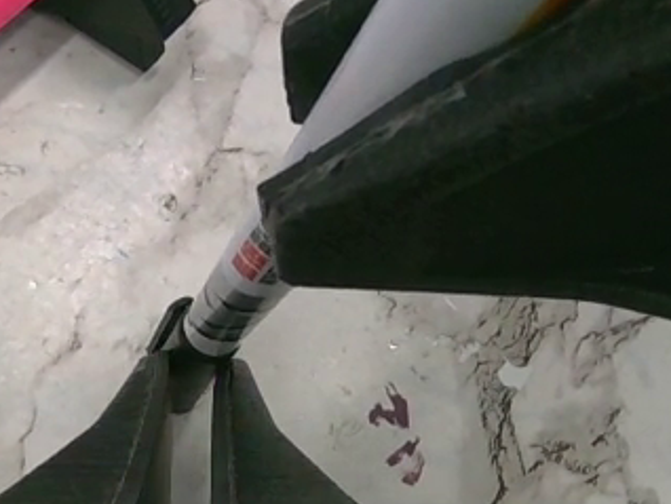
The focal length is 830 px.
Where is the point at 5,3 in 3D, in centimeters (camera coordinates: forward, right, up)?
(15.9, -6.6, 5.0)

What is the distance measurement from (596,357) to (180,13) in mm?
129

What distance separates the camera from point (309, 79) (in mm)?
77

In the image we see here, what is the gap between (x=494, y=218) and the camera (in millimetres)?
64

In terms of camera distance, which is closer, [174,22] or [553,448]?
[174,22]

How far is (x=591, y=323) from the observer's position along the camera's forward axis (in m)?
0.216

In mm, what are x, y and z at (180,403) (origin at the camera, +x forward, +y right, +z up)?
(156, -30, -29)

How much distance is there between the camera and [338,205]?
0.215 feet

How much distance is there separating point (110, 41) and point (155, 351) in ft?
0.244

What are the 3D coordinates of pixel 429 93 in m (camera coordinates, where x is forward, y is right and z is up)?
(0.060, 0.006, 0.011)

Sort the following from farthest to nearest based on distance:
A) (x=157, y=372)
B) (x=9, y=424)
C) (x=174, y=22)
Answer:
(x=174, y=22) > (x=9, y=424) > (x=157, y=372)

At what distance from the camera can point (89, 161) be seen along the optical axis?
0.592ft

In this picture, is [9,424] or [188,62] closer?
[9,424]

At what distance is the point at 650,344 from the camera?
0.220m

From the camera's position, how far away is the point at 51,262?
0.555 feet

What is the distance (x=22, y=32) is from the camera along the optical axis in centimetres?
18.5

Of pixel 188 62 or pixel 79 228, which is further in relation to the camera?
pixel 188 62

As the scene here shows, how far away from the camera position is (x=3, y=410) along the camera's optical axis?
0.509 feet

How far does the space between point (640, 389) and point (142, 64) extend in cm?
14.4

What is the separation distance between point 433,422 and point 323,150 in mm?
133

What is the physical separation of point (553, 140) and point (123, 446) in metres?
0.066

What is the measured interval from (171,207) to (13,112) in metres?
0.041

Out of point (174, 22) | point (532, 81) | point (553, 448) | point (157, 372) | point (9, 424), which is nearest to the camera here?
point (532, 81)
